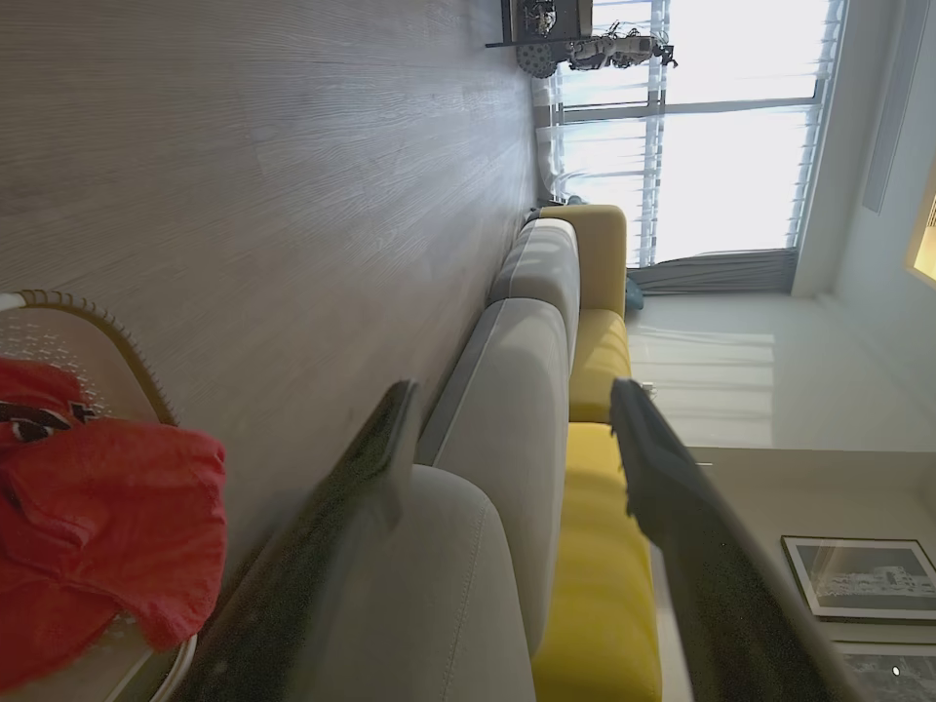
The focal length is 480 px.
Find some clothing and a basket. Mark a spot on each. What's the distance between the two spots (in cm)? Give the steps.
Clothing: pixel (55, 508), depth ≈ 29.2 cm
Basket: pixel (84, 332), depth ≈ 31.4 cm
Difference across the image ≈ 11.3 cm
Depth difference = 31.4 − 29.2 = 2.2 cm
Straight-line distance = √(difference across the image² + depth difference²) = √(11.3² + 2.2²) = 11.5 cm
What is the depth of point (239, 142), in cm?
63.5
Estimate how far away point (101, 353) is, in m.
0.328
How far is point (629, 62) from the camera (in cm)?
299.4
